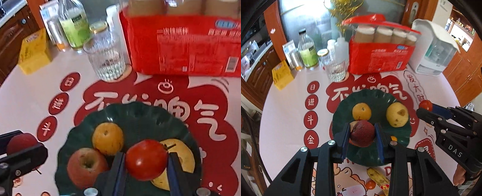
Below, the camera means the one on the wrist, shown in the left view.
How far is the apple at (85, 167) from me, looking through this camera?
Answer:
24.5 cm.
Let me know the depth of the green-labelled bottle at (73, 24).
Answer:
44.4 cm.
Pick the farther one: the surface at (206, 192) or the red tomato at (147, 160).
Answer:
The red tomato at (147, 160).
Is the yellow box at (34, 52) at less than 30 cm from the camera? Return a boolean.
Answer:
False
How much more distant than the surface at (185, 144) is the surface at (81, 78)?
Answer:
18.7 cm.
